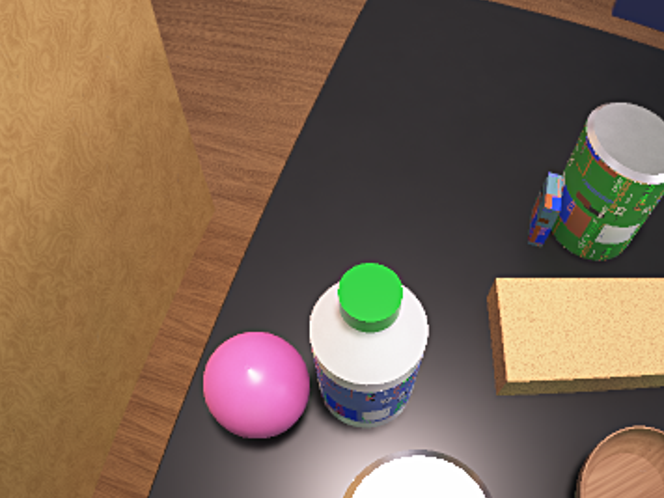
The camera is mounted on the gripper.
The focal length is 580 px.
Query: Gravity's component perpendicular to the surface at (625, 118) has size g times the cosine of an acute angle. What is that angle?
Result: 0 deg
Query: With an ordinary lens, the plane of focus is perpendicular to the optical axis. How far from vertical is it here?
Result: 59 deg
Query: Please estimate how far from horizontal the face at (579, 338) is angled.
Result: 0 deg
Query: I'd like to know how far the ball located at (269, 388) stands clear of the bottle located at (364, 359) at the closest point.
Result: 0.5 centimetres
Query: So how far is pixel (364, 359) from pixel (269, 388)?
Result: 7.1 centimetres
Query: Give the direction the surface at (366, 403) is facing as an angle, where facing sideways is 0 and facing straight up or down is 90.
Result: 0 deg
